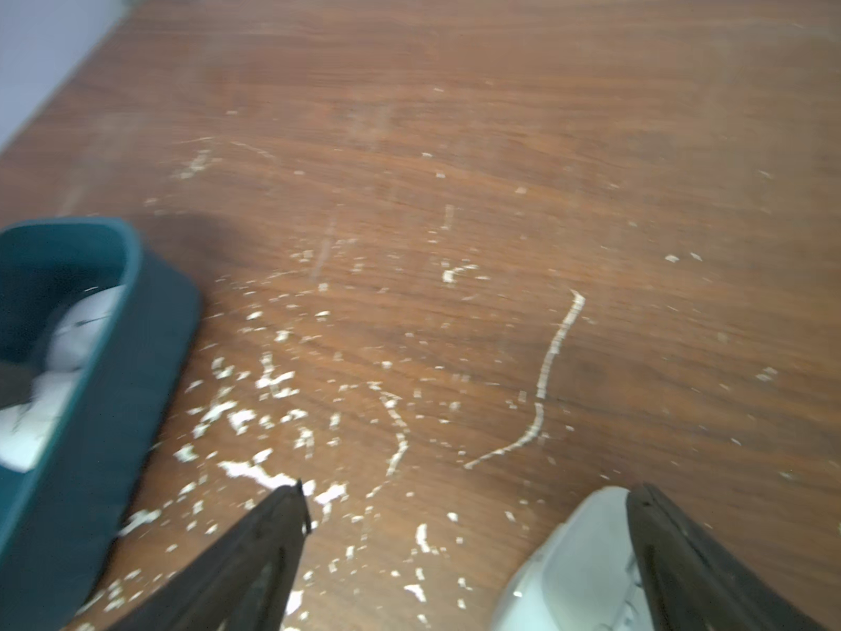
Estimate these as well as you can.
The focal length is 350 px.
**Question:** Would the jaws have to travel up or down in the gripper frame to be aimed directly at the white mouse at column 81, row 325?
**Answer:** Down

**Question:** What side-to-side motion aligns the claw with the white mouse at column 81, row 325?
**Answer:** Left 26.8 centimetres

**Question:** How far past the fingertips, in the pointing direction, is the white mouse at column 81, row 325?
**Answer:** 15.5 centimetres

